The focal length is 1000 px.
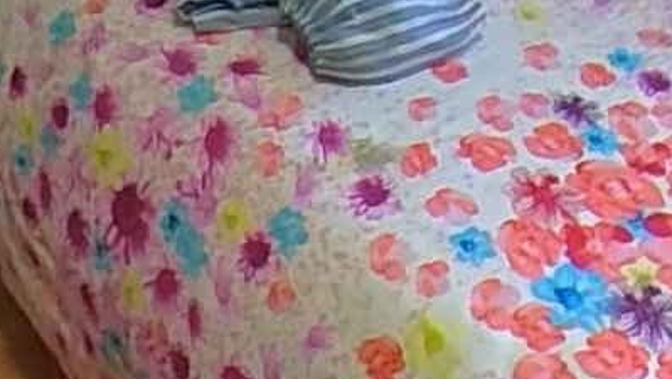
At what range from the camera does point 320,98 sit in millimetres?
621

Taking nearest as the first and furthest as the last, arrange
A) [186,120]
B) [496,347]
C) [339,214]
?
[496,347] → [339,214] → [186,120]

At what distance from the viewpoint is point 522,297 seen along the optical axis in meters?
0.53

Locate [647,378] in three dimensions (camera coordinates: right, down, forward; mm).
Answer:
(151, 92, 493)

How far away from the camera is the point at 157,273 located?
646 millimetres

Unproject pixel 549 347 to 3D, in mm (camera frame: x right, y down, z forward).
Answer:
(107, 79, 506)

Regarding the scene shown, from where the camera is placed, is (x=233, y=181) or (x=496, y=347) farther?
(x=233, y=181)

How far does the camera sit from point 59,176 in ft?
2.36

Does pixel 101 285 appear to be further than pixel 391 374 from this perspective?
Yes

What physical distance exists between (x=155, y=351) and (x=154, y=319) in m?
0.02

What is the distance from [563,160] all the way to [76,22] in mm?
359

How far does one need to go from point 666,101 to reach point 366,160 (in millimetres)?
199

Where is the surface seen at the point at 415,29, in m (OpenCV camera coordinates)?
(0.049, -0.100, 0.624)

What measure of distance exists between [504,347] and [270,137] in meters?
0.20

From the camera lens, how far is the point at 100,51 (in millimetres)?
699

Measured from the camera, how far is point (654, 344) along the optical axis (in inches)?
19.90

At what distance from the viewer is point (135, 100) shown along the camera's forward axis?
0.67m

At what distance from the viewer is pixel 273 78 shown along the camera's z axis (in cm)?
63.5

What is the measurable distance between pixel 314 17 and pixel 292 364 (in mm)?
215

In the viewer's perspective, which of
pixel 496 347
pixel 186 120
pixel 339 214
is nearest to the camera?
pixel 496 347

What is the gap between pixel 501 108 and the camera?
62.5 centimetres

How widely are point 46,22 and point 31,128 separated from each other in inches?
3.24

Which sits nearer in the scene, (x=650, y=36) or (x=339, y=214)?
(x=339, y=214)
